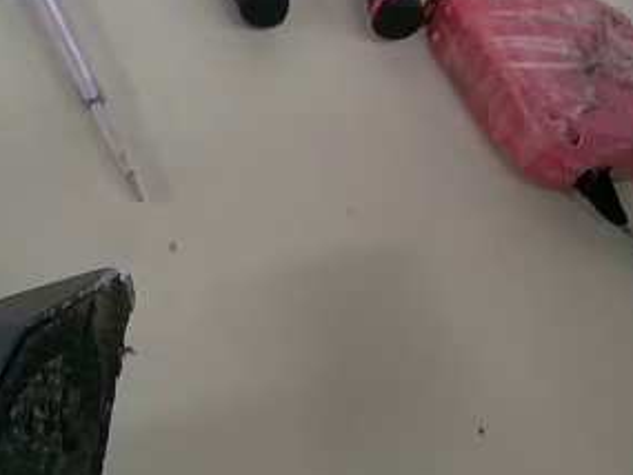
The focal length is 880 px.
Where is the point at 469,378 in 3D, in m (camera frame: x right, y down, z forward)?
(0.030, 0.027, 0.169)

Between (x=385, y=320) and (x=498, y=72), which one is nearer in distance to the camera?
(x=385, y=320)

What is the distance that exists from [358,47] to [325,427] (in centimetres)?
9.5

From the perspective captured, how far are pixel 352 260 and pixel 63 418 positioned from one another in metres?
0.098

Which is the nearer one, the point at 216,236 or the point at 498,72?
the point at 216,236

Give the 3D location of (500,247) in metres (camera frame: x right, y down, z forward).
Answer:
(0.040, 0.002, 0.188)

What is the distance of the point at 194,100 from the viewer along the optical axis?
0.184 meters

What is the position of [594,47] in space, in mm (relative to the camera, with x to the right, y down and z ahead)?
(70, -47, 213)

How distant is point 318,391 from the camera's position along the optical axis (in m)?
0.158

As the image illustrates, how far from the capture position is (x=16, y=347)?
0.074 meters

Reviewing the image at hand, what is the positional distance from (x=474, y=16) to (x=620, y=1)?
0.238 ft

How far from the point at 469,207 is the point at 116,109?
0.078 m

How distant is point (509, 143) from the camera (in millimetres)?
200

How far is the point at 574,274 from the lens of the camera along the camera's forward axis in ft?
0.627

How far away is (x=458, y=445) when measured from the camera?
0.161 meters

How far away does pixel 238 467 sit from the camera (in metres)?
0.147

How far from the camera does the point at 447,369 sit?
0.552 ft

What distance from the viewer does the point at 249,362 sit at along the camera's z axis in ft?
0.513

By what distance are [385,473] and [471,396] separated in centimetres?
2.4
